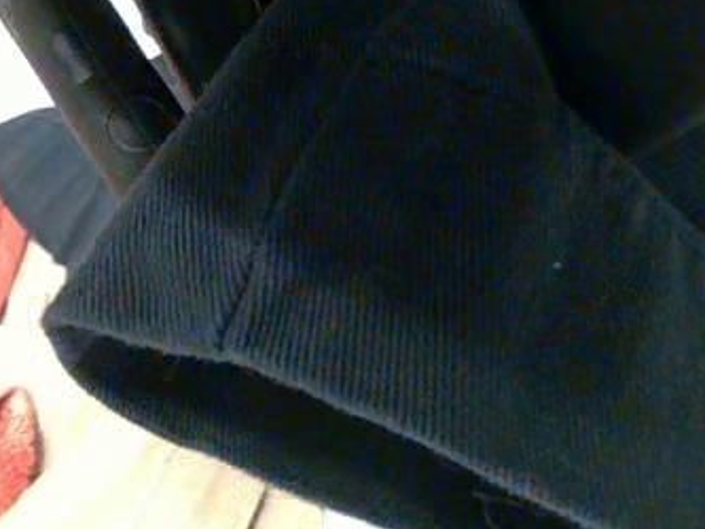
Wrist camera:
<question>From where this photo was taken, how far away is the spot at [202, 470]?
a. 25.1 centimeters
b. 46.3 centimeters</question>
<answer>a</answer>
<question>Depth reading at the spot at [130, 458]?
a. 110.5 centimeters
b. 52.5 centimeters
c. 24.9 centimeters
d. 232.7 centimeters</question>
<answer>c</answer>
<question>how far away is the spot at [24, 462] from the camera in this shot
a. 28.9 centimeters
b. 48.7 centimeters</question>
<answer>a</answer>
